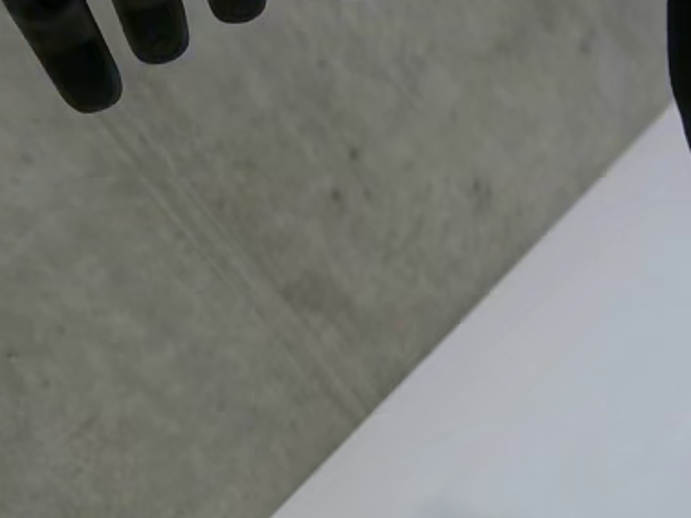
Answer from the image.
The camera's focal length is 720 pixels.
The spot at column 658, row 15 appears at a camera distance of 30 in.
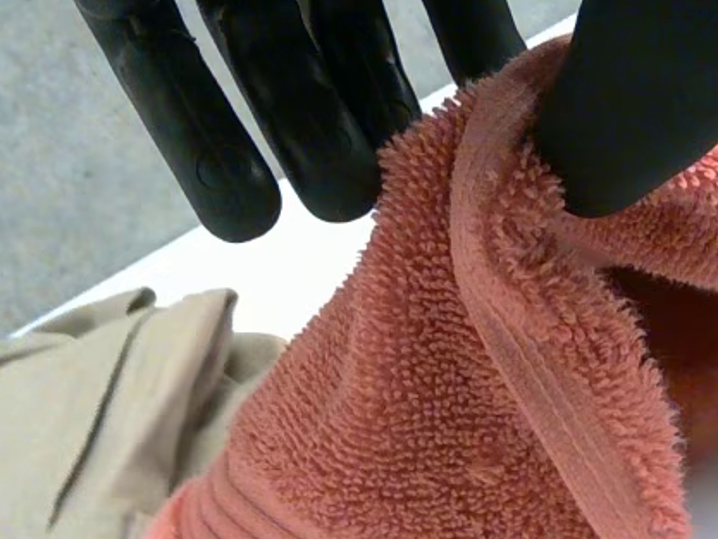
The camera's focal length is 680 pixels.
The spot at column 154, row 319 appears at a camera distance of 13 in.
